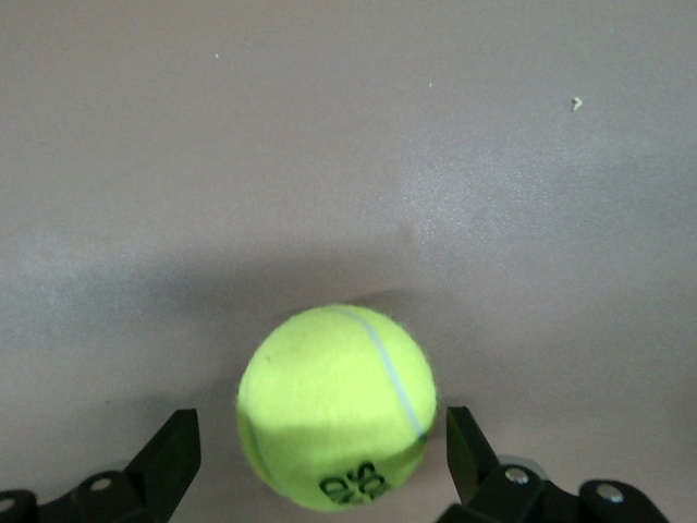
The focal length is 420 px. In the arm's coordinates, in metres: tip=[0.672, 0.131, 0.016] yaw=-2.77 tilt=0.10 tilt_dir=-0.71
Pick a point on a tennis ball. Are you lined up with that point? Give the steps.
Tennis ball: at (338, 394)
Spot straight below the gripper: (323, 416)
Gap right in the picture ~ 0.009 m
Gap up in the picture ~ 0.019 m
Picture right, in the arm's axes = (cos(yaw), sin(yaw)) = (cos(-2.77), sin(-2.77)) = (-0.932, -0.363)
Picture up, in the arm's axes = (-sin(yaw), cos(yaw)) = (0.363, -0.932)
Move = gap right * picture right + gap up * picture up = 0.009 * (-0.932, -0.363) + 0.019 * (0.363, -0.932) = (-0.001, -0.021) m
Goal = tip + move = (0.672, 0.131) + (-0.001, -0.021) = (0.671, 0.110) m
Distance to move = sqrt((-0.001)**2 + (-0.021)**2) = 0.021 m
Lined up (within 0.02 m)? 0.021 >= 0.02, so no
